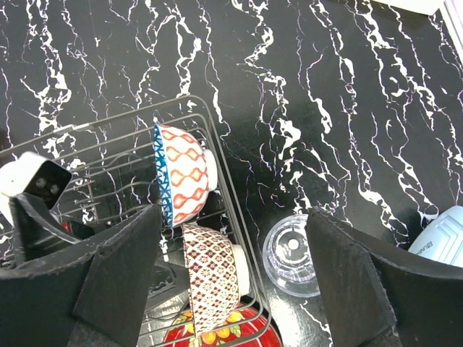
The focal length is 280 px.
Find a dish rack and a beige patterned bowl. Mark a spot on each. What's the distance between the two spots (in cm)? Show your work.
Dish rack: pixel (113, 183), depth: about 41.0 cm
Beige patterned bowl: pixel (215, 262), depth: about 26.8 cm
Offset in the image plane: about 17.3 cm
Depth offset = 41.0 - 26.8 = 14.2 cm
Total distance = sqrt(offset in the image plane^2 + depth offset^2) = sqrt(17.3^2 + 14.2^2) = 22.4 cm
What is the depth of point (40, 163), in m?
0.245
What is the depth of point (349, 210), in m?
0.380
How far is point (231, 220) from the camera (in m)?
0.380
